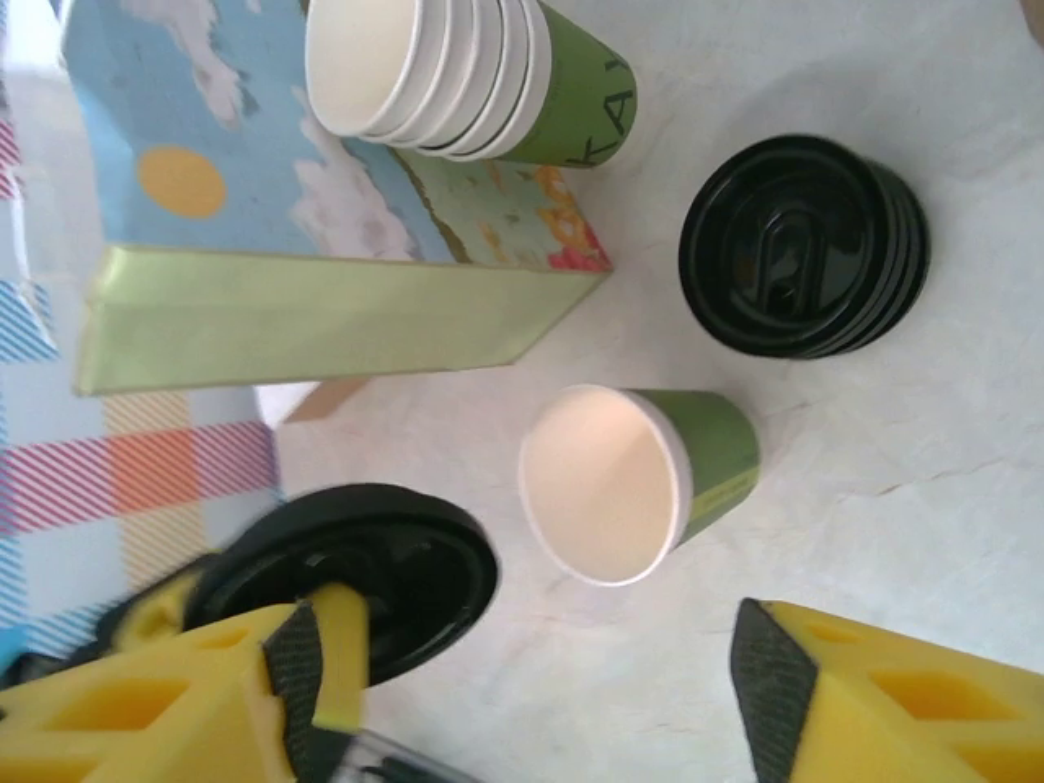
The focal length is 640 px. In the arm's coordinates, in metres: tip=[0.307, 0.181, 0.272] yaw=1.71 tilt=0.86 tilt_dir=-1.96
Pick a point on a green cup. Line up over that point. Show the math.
Green cup: pixel (628, 473)
Spot straight below the gripper: (951, 441)
Error right in the picture ≈ -0.100 m
Error up in the picture ≈ -0.012 m
Picture right, in the arm's axes = (cos(yaw), sin(yaw)) = (cos(1.71), sin(1.71)) = (-0.139, 0.990)
Picture up, in the arm's axes = (-sin(yaw), cos(yaw)) = (-0.990, -0.139)
Move = error right * picture right + error up * picture up = -0.100 * (-0.139, 0.990) + (-0.012) * (-0.990, -0.139) = (0.026, -0.097) m
New position = tip + move = (0.307, 0.181) + (0.026, -0.097) = (0.333, 0.084) m
Length of the move = sqrt(0.026^2 + (-0.097)^2) = 0.100 m
Already lined up (within 0.02 m)? 0.100 >= 0.02, so no
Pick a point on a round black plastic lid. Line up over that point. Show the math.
Round black plastic lid: pixel (403, 547)
Spot straight below the gripper: (951, 441)
Error right in the picture ≈ -0.086 m
Error up in the picture ≈ -0.014 m
Picture right, in the arm's axes = (cos(yaw), sin(yaw)) = (cos(1.71), sin(1.71)) = (-0.139, 0.990)
Picture up, in the arm's axes = (-sin(yaw), cos(yaw)) = (-0.990, -0.139)
Move = error right * picture right + error up * picture up = -0.086 * (-0.139, 0.990) + (-0.014) * (-0.990, -0.139) = (0.026, -0.083) m
New position = tip + move = (0.307, 0.181) + (0.026, -0.083) = (0.333, 0.098) m
Length of the move = sqrt(0.026^2 + (-0.083)^2) = 0.087 m
Already lined up (within 0.02 m)? 0.087 >= 0.02, so no
